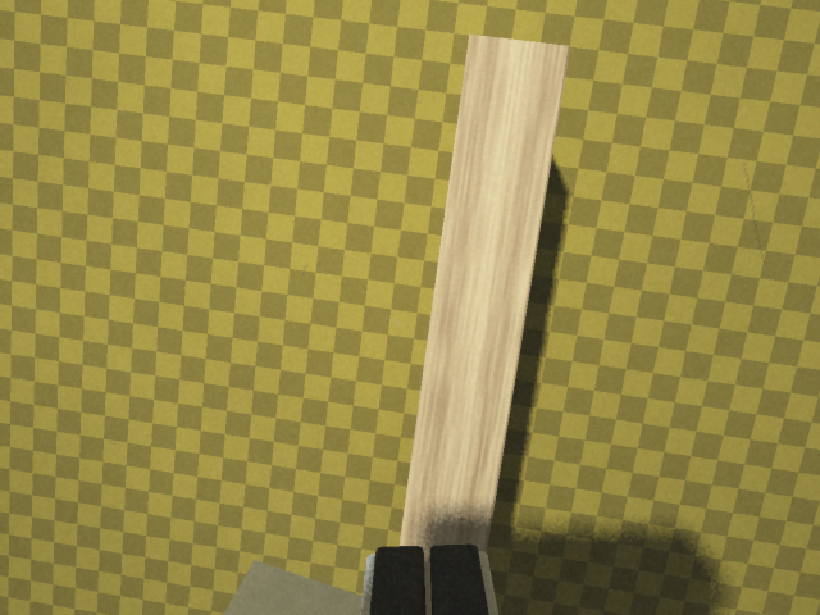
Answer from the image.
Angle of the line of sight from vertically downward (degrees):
11°
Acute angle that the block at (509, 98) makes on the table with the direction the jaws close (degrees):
81°
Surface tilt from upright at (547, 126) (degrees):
89°
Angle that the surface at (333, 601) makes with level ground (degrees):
90°
